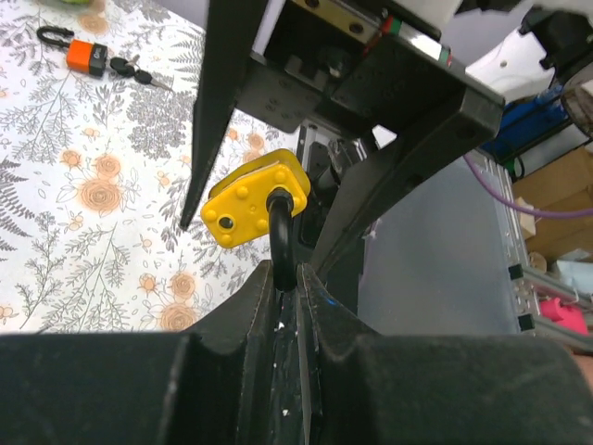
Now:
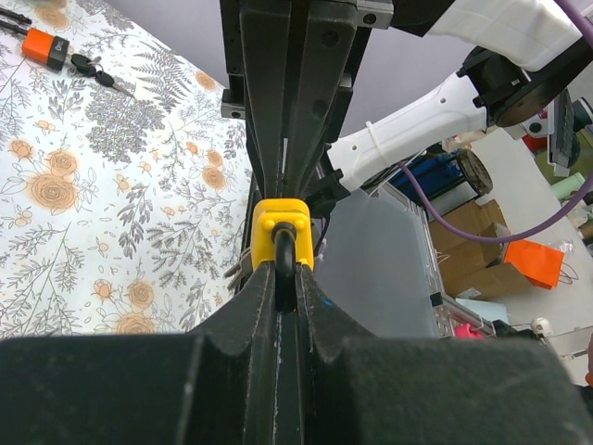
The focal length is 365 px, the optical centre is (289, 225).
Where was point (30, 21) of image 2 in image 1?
[72, 33]
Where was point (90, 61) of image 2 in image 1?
[127, 62]
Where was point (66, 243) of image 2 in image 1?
[113, 242]
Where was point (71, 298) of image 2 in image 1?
[120, 292]
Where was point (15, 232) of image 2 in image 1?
[69, 236]
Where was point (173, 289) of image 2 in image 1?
[214, 279]
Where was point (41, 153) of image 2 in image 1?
[88, 160]
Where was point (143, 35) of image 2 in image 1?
[180, 23]
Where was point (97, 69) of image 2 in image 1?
[135, 68]
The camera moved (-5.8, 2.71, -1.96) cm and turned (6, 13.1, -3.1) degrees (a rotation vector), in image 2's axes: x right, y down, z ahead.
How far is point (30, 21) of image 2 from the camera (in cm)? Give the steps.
Same point in image 1: (72, 33)
Lens distortion: small
Without the rotation = (72, 33) rotated by (-6, -13.1, 3.1) degrees = (-32, 36)
Shift in x = -32 - 30 = -62 px
Pixels from centre = -32 - 289 = -321 px
Depth = (focal length × move right - pixels from centre × move ahead) / shift = (365 × (-5.8) - (-321) × (-1.96)) / (-62) = (-2117 - 629.16) / (-62) = -2746.16 / (-62) = 44.3 cm
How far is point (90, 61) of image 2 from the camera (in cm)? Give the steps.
Same point in image 1: (127, 62)
Lens distortion: small
Without the rotation = (127, 62) rotated by (-6, -13.1, 3.1) degrees = (34, 76)
Shift in x = 34 - 90 = -56 px
Pixels from centre = 34 - 289 = -255 px
Depth = (focal length × move right - pixels from centre × move ahead) / shift = (365 × (-5.8) - (-255) × (-1.96)) / (-56) = (-2117 - 499.8) / (-56) = -2616.8 / (-56) = 46.7 cm
